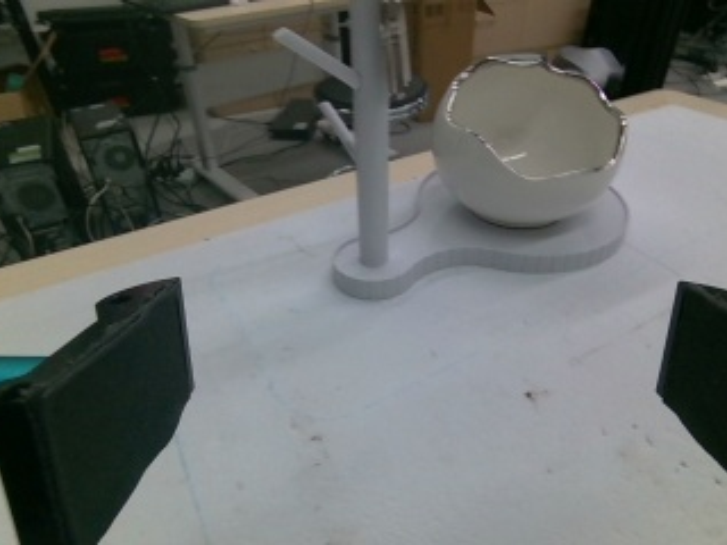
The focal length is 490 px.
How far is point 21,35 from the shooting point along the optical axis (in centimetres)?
224.9

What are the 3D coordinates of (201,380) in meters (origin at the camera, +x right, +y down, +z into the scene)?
(-0.091, 0.060, 0.278)

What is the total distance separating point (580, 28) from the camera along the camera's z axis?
104.73 inches

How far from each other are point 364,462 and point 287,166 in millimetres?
1862

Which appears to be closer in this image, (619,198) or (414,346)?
(414,346)

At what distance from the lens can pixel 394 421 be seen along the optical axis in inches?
9.90

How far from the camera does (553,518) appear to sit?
20.8cm

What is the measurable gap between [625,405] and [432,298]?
128mm

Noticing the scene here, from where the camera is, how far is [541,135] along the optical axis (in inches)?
15.58

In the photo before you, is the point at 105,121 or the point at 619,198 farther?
the point at 105,121

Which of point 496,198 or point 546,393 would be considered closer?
point 546,393

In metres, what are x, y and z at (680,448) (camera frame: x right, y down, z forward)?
(0.153, 0.085, 0.232)

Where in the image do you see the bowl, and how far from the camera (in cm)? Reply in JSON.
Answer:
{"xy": [525, 141], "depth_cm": 40.4}

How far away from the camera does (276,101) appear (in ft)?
8.133

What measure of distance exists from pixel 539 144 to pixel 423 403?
248mm

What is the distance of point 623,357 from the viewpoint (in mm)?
280

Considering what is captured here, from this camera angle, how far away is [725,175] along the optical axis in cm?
45.5

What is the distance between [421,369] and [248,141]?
2.102 m
